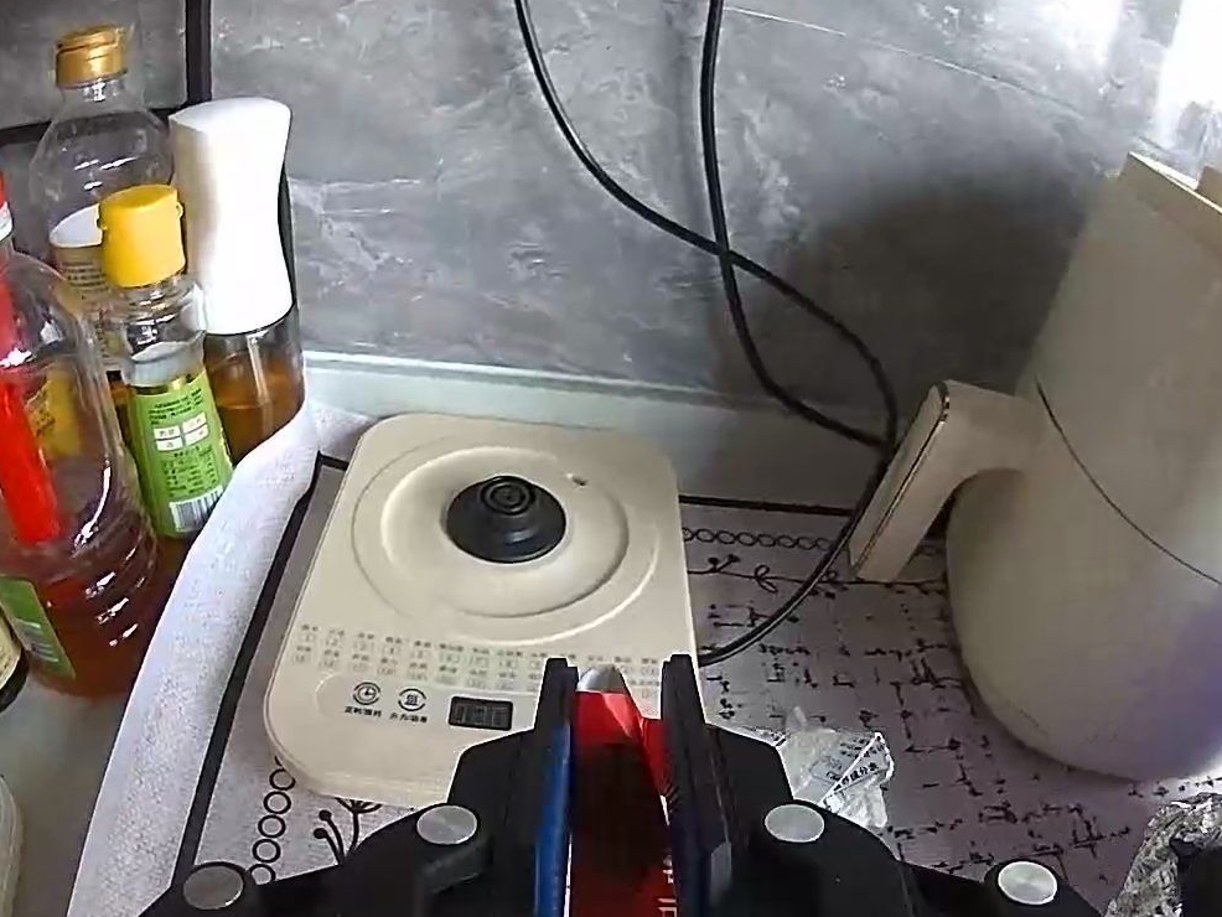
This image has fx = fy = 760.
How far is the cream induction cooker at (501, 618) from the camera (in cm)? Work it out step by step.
Actual span: about 17.1 cm
Edge pixels: (299, 596), (693, 639)
Span in the image = sqrt((693 - 299)^2 + (639 - 596)^2) = 396 px
Distance from the camera = focal length * actual span / span in the image = 760 * 17.1 / 396 = 32.8 cm
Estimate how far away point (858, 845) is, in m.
0.073
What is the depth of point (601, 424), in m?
0.425
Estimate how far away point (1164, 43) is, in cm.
28.3
